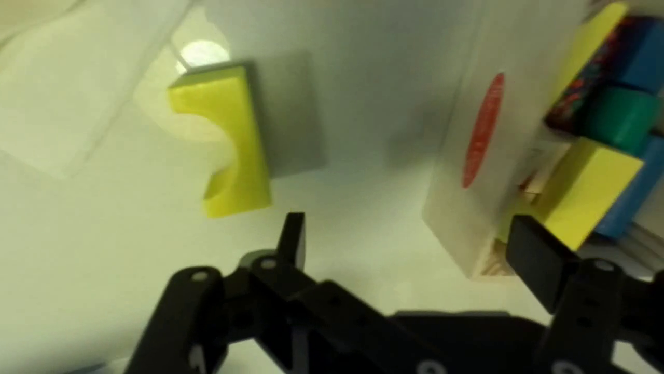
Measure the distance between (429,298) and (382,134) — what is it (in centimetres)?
13.0

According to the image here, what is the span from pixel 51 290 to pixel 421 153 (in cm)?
21.8

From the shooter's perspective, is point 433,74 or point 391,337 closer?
point 391,337

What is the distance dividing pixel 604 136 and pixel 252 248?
0.635 feet

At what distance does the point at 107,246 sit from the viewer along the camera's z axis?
0.669ft

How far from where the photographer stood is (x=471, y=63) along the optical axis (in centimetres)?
19.3

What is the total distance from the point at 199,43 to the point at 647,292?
0.615 ft

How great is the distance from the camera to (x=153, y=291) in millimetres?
221

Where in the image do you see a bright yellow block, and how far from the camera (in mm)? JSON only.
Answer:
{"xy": [238, 140], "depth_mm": 162}

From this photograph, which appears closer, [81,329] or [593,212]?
[593,212]

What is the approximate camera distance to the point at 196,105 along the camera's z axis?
15.2 cm

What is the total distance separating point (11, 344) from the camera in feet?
0.719

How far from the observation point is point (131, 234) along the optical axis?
8.00 inches

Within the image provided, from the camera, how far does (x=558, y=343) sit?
0.247 feet

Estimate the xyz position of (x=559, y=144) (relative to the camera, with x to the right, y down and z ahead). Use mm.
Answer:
(107, -21, 181)

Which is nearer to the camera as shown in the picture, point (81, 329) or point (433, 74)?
point (433, 74)

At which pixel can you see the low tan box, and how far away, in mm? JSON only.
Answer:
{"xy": [456, 224], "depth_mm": 196}

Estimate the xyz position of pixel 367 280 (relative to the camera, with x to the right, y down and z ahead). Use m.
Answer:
(0.021, 0.060, 0.249)

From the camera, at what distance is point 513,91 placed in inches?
6.23
